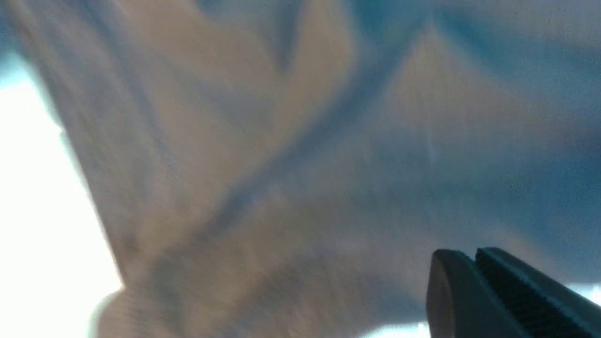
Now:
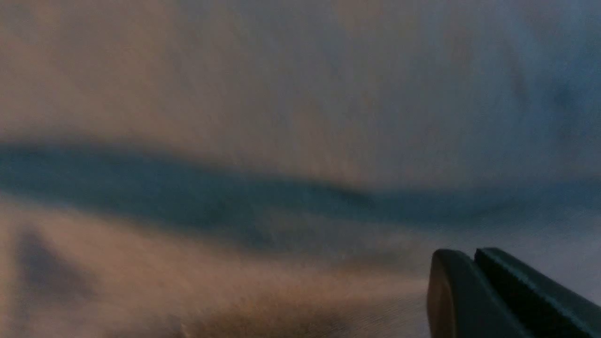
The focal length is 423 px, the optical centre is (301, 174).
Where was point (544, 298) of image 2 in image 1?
on the gripper
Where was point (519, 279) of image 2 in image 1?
on the gripper
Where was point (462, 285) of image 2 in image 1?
on the gripper
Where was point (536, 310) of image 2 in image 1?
on the gripper
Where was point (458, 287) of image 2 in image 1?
on the gripper
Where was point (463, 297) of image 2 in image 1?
on the gripper
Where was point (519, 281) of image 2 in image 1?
on the gripper
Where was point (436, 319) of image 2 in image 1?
on the gripper
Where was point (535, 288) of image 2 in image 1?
on the gripper
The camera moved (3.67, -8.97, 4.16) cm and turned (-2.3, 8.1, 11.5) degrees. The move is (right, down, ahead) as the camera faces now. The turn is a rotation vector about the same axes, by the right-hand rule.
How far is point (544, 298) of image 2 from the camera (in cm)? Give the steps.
In image 1: it moves with the camera, so can't triangulate
Depth by eye: about 9.0 cm
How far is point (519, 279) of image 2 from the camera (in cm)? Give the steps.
In image 1: it moves with the camera, so can't triangulate
Depth by eye: about 9.8 cm
